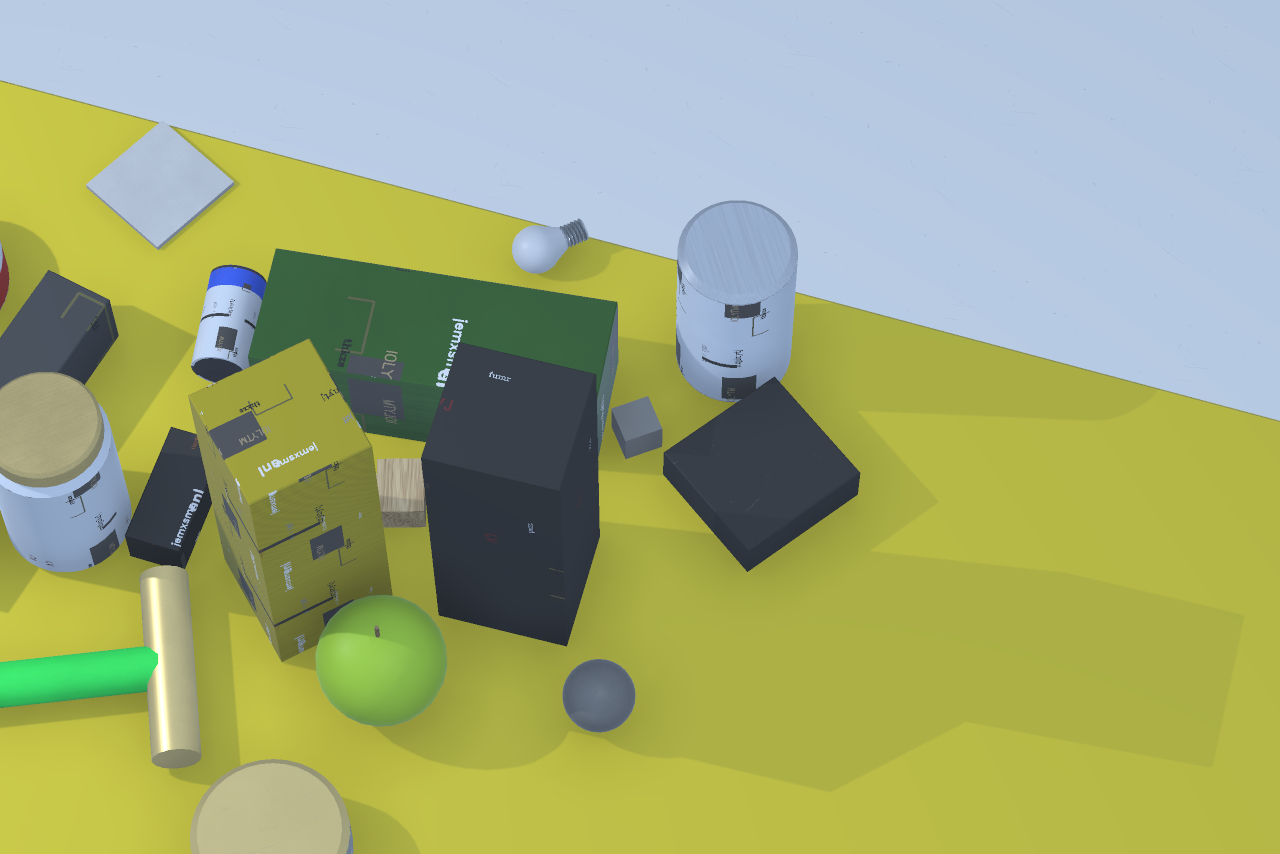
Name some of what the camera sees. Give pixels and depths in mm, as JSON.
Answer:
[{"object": "can", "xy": [735, 299], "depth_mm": 2076}, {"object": "ball", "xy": [598, 695], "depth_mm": 2057}]

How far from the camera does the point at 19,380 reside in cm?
205.4

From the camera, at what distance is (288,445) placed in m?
1.948

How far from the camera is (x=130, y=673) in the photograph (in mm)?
2079

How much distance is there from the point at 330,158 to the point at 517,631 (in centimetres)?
130.7

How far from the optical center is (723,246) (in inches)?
82.24

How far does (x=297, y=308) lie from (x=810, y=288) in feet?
3.981

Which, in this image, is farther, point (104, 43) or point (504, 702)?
point (104, 43)

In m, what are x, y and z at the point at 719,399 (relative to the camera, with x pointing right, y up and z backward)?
(0.045, 0.016, -2.177)

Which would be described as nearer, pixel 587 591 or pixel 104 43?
pixel 587 591

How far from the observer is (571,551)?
203.7 centimetres

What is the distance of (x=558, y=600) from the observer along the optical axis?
206.0 centimetres

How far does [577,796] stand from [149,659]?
0.803 feet

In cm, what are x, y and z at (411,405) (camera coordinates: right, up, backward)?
(-12.8, 1.2, -213.2)

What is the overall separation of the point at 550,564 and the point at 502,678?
4.27 inches

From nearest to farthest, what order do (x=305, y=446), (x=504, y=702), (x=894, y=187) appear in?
(x=305, y=446) → (x=504, y=702) → (x=894, y=187)

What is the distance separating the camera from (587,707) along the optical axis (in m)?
2.058

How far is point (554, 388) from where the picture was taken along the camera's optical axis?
1.967m
